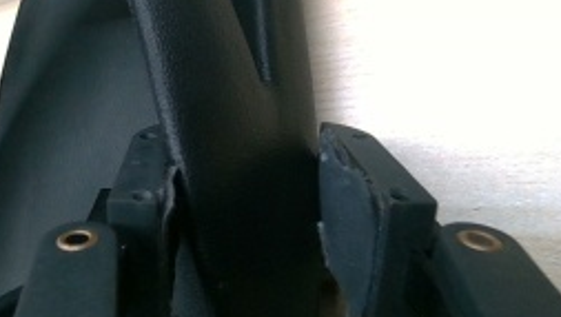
The spot at (375, 154) has a depth from the camera of 9cm.
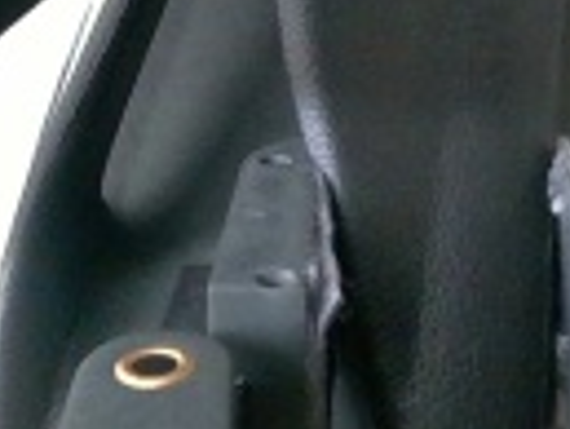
The dark rubber near (430, 64) has a depth from the camera of 10cm.
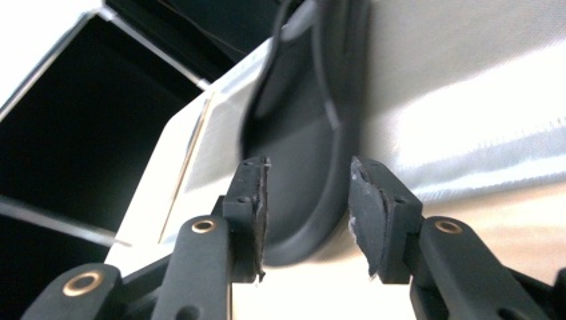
The black sandal near (307, 146) has a depth from the camera of 17cm.
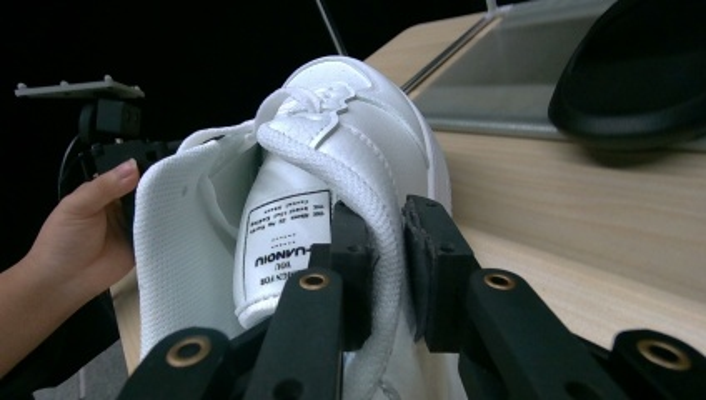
The inner tongue near (287, 242) has a depth from the camera of 11cm.
